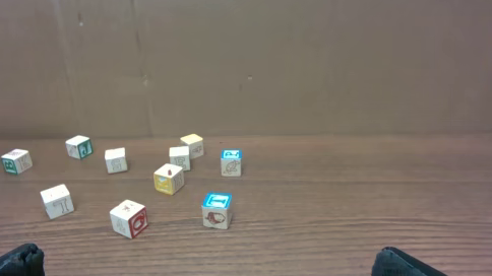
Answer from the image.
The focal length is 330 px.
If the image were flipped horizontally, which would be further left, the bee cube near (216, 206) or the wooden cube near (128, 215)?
the bee cube

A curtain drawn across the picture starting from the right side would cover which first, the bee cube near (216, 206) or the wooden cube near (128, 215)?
the bee cube

